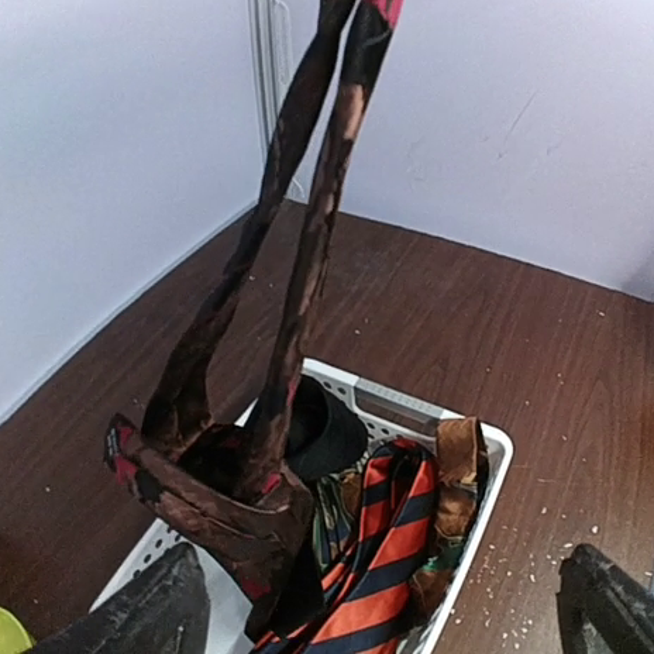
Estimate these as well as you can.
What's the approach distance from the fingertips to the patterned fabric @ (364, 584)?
12.7 centimeters
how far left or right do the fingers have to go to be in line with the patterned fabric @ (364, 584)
1.2 centimeters to the left
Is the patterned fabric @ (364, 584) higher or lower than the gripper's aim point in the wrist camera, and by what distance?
18.4 centimeters down
